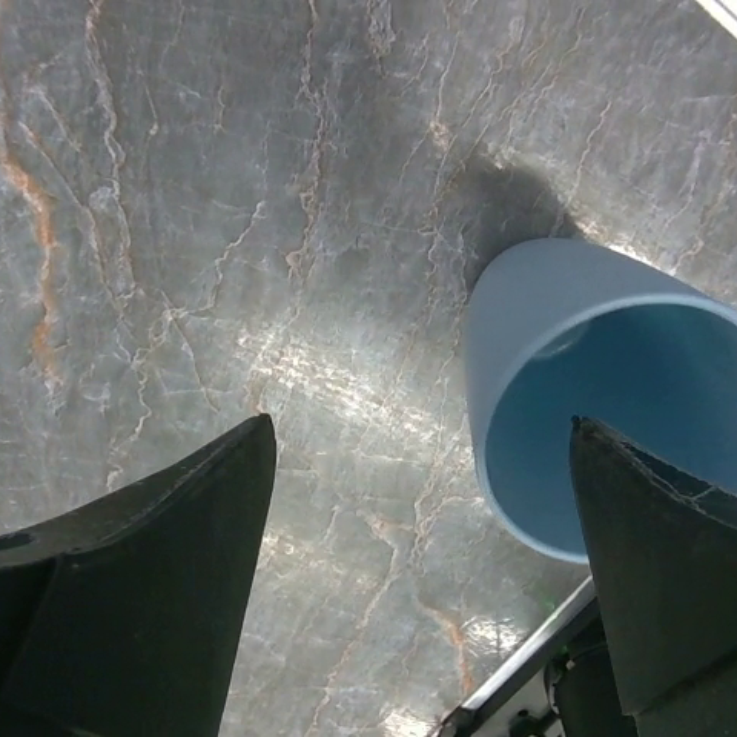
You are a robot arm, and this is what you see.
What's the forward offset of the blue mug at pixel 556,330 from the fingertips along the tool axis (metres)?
0.010
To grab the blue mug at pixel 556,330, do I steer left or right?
right
